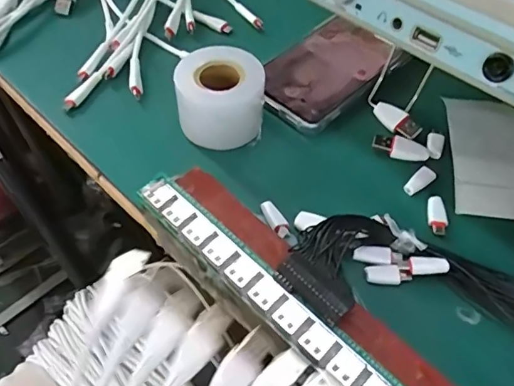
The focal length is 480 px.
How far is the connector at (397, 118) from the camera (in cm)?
33.9
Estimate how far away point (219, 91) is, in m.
0.303
